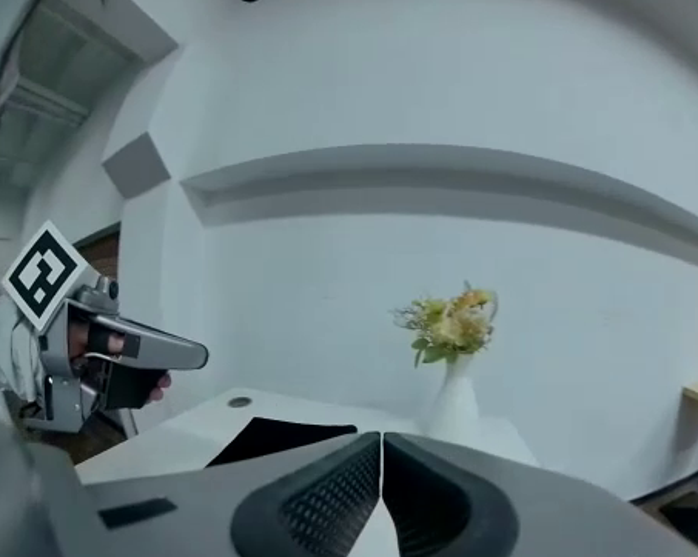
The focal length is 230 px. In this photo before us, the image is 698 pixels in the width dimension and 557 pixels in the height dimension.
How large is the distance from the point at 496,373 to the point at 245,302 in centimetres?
92.8

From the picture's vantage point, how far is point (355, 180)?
30.83 inches

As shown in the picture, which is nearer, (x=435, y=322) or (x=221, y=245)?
(x=435, y=322)

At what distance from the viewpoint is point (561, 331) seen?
568mm

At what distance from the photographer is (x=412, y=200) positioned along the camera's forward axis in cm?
73.2

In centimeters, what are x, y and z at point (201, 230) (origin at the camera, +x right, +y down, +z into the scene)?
(-61.8, -21.4, 92.5)

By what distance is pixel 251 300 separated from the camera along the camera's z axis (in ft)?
2.816

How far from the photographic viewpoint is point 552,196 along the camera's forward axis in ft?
2.003

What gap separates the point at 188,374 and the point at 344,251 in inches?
31.15

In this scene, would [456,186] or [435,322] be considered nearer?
[435,322]

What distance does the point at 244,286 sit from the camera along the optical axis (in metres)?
0.870

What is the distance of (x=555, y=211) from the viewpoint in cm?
60.5

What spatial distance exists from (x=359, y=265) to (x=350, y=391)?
0.431 m

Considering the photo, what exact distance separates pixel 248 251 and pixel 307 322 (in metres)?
0.353

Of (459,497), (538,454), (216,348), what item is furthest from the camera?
(216,348)

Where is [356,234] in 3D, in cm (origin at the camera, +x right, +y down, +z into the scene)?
(2.4, -14.4, 77.0)

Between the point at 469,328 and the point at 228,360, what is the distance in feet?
2.989

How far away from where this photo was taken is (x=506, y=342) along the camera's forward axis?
61.9 cm

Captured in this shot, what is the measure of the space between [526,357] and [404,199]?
0.662 metres

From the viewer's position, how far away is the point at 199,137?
79.1 centimetres

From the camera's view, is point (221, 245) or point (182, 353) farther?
point (221, 245)

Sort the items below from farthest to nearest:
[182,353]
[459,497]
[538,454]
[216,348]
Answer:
1. [216,348]
2. [538,454]
3. [182,353]
4. [459,497]

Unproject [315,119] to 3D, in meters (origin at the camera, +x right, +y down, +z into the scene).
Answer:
(-0.114, -0.488, 0.668)
